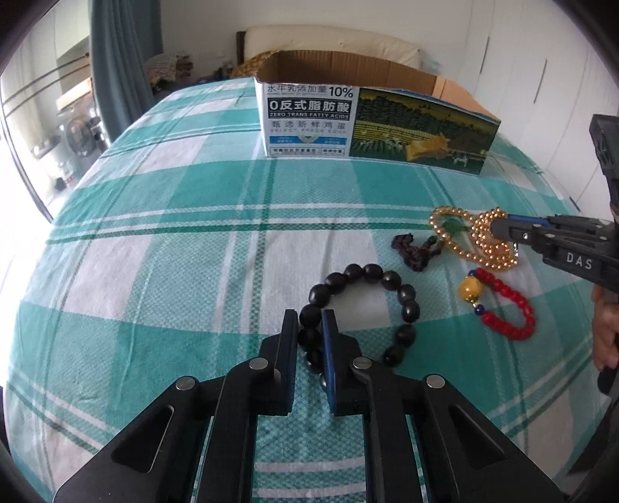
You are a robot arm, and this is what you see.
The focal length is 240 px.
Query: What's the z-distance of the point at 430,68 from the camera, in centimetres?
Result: 171.5cm
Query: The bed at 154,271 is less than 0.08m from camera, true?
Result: no
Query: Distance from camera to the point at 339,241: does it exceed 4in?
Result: yes
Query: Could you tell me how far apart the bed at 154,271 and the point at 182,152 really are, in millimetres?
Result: 169mm
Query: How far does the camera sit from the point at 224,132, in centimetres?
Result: 26.5cm
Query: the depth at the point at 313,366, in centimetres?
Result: 10.8cm
